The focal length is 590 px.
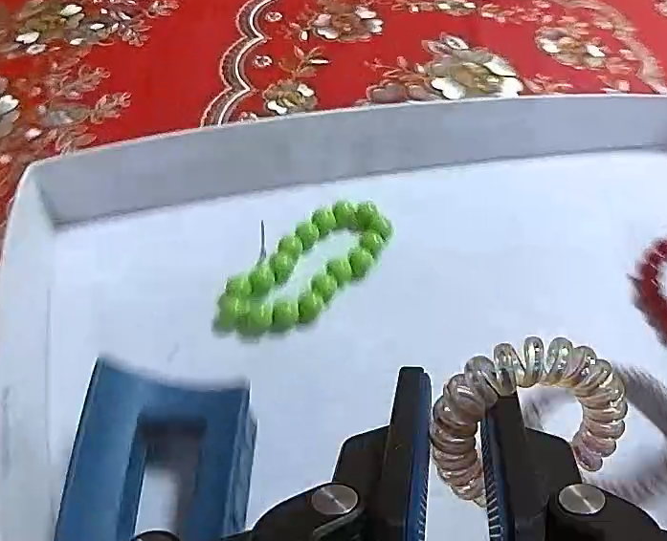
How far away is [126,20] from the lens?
0.337 meters

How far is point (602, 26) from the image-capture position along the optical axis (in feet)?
1.214

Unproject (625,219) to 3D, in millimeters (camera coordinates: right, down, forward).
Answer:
(134, -23, 248)

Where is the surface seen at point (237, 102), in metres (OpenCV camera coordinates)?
(-0.050, -0.083, 0.288)

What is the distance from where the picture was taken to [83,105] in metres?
0.285

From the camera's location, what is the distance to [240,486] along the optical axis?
158mm

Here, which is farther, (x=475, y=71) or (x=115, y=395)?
(x=475, y=71)

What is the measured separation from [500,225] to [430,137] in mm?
49

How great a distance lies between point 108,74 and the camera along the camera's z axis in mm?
302

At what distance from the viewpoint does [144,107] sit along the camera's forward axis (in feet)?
0.934

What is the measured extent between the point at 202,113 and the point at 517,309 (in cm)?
17.7

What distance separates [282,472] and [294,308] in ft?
0.188

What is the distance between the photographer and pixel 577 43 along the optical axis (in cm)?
34.9

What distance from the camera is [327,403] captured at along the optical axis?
0.192 meters

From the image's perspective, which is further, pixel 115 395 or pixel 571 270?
pixel 571 270

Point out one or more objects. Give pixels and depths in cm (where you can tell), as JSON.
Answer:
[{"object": "coil ring", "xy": [534, 403]}, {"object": "white tray", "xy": [364, 136], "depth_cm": 24.2}]

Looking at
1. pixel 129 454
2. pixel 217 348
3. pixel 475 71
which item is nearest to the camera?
pixel 129 454

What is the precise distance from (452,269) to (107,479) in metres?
0.147
